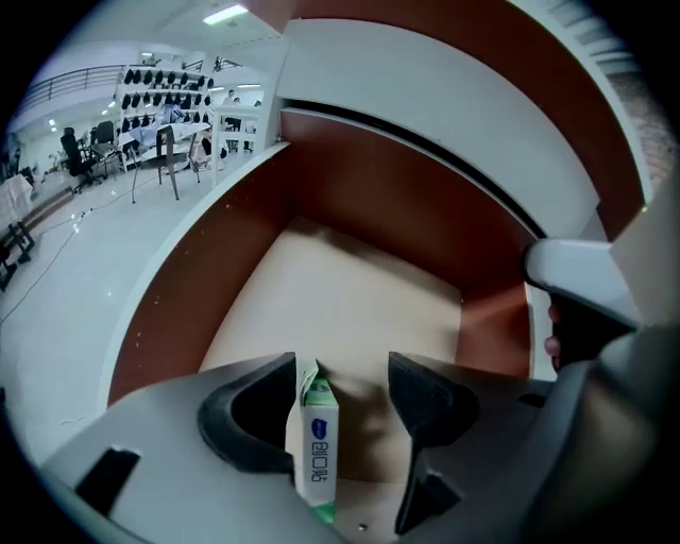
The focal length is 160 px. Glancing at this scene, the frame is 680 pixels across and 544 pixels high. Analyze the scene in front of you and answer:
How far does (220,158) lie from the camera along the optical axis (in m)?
1.873

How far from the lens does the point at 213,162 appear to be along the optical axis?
2.931 ft

